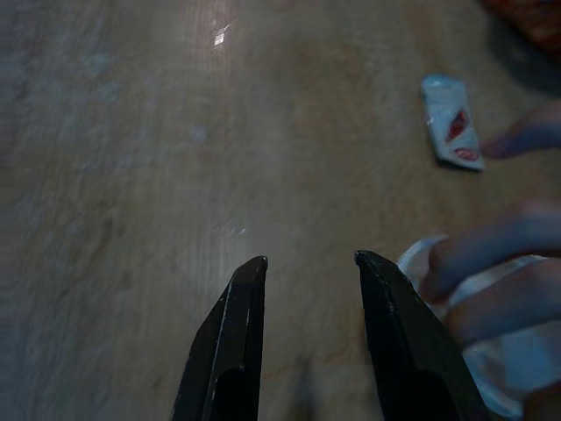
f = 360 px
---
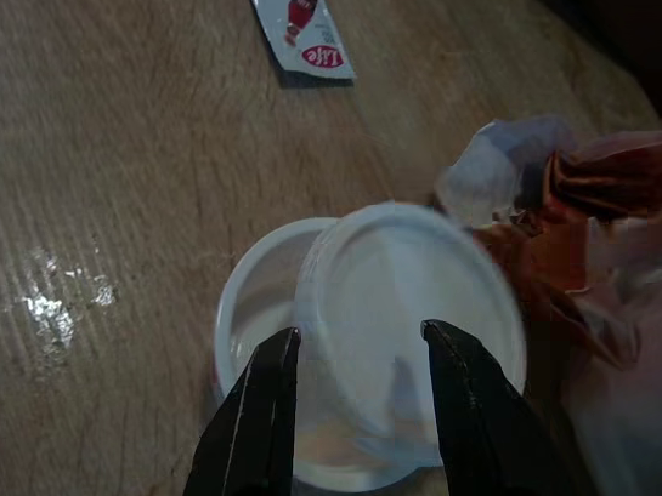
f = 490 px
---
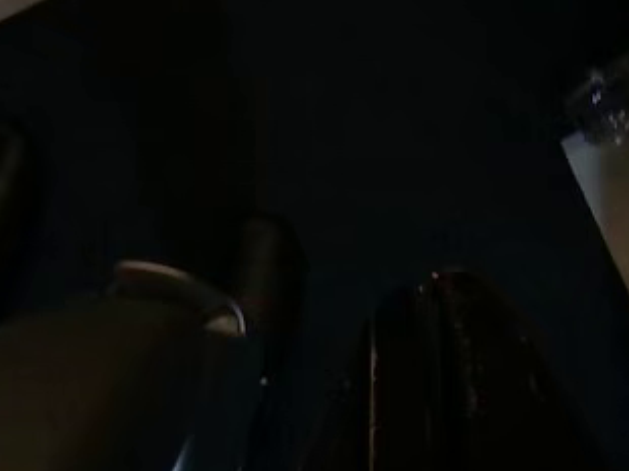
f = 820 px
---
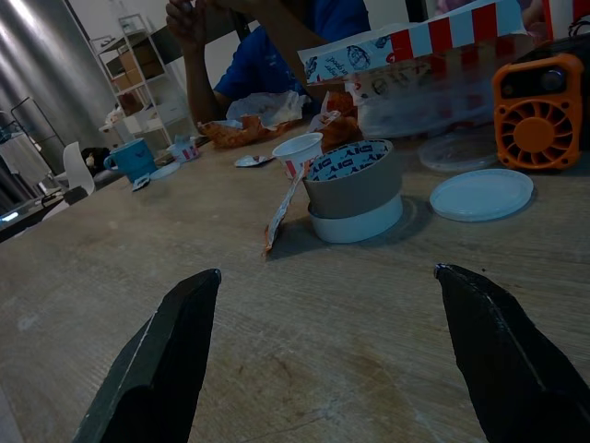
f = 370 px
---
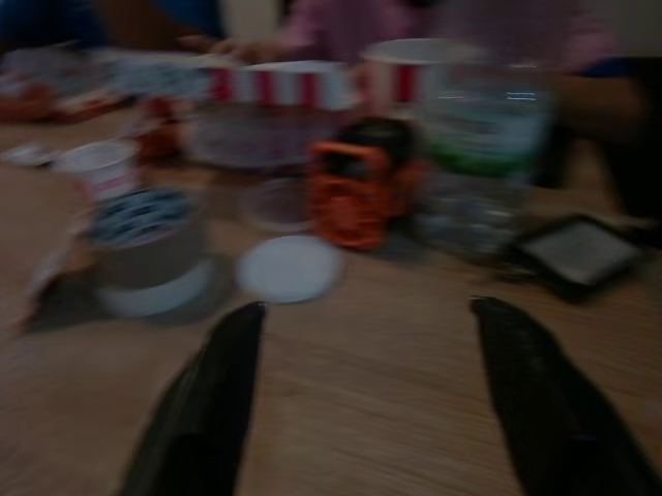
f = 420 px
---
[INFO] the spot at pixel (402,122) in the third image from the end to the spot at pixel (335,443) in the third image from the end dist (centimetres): 57.4
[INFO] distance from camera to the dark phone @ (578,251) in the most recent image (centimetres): 30.6
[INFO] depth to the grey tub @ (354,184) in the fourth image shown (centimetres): 27.4
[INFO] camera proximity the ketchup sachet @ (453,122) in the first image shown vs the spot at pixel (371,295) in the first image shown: spot at pixel (371,295) in the first image shown
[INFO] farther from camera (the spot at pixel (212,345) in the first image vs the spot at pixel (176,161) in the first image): spot at pixel (176,161) in the first image
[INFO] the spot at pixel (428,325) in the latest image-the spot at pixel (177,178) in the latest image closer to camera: spot at pixel (428,325) in the latest image
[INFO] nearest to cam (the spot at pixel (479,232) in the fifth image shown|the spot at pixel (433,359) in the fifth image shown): spot at pixel (433,359) in the fifth image shown
